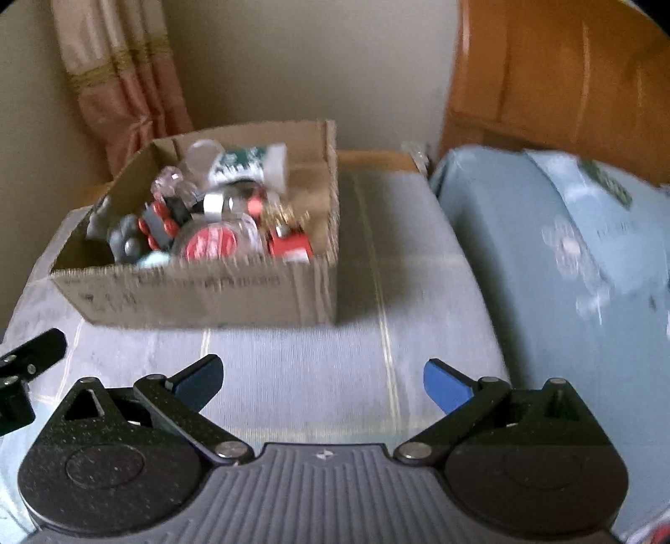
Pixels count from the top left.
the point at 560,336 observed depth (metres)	0.348
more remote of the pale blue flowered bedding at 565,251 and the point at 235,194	pale blue flowered bedding at 565,251
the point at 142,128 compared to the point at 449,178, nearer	point at 142,128
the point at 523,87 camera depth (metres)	0.510
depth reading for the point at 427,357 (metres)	0.232
